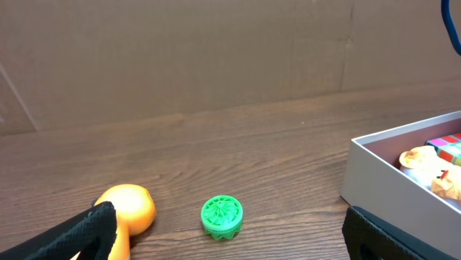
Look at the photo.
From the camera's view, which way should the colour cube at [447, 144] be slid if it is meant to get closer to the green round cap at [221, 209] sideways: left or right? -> left
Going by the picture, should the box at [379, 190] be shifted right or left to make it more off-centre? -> right
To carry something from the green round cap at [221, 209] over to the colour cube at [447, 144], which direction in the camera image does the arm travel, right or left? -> right
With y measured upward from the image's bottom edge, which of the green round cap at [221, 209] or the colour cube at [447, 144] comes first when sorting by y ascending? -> the green round cap
